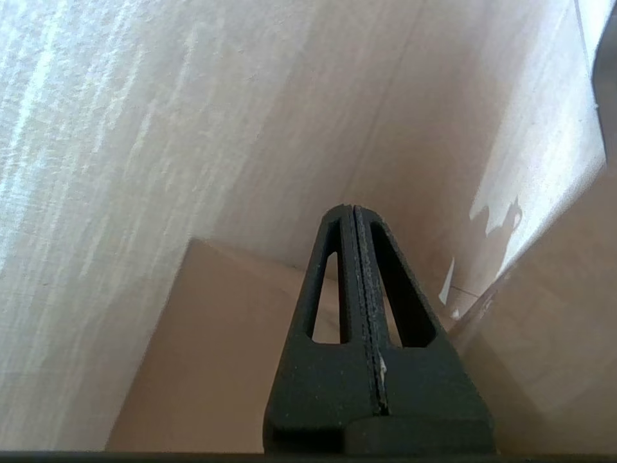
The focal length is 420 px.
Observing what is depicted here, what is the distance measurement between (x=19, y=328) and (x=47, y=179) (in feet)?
0.20

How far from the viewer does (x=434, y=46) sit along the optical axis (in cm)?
27.1

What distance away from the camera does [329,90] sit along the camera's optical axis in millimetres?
224

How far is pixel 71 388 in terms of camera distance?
0.18m

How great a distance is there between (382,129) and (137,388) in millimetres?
200

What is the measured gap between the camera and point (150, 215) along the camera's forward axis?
0.605ft

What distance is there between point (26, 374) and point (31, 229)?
0.199ft

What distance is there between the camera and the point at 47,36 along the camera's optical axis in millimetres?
141

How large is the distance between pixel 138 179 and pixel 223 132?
0.04 m

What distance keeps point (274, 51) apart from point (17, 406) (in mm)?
189

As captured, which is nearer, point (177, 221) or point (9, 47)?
point (9, 47)

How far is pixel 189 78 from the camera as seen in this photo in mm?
178

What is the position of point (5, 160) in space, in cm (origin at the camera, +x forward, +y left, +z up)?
(14.3, 10.5, 2.5)

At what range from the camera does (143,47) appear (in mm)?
163

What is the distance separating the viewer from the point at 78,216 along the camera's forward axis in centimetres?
16.6

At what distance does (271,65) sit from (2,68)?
0.348 feet

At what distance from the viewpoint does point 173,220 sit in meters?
0.19

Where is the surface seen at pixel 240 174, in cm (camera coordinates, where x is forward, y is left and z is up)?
(20.5, 3.4, 2.8)

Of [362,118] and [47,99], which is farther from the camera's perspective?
[362,118]

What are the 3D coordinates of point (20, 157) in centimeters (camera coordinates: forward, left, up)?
(14.6, 10.2, 2.6)
